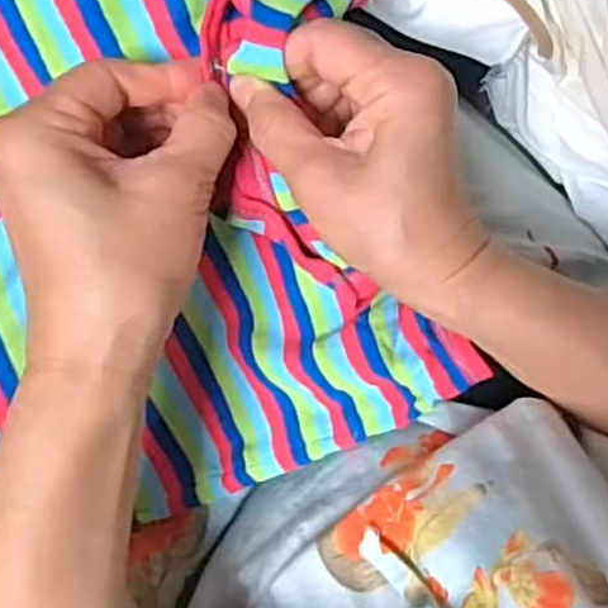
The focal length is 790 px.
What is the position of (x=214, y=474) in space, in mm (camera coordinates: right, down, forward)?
(-38, 80, 399)

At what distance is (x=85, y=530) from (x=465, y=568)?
0.435 ft

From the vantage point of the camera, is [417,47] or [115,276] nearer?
[115,276]

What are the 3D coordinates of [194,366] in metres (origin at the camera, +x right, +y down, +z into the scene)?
(-0.049, 0.029, 0.402)

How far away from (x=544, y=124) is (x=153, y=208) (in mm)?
229

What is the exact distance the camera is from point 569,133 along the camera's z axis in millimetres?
414

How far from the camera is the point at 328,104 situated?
13.59 inches

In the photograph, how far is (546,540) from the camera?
25.3 centimetres

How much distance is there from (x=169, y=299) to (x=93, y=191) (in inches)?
1.79

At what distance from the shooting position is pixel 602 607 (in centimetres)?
23.4

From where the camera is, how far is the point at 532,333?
31.0 centimetres

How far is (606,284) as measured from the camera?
39.8cm

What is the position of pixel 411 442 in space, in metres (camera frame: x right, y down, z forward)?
(0.050, 0.062, 0.358)

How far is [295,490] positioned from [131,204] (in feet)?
0.533

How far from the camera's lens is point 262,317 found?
38.6cm

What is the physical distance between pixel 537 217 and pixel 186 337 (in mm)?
184

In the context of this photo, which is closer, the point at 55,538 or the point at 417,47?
the point at 55,538

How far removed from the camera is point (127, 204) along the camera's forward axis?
0.973ft

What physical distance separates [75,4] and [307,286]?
0.506ft

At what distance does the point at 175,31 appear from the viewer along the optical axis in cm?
34.7
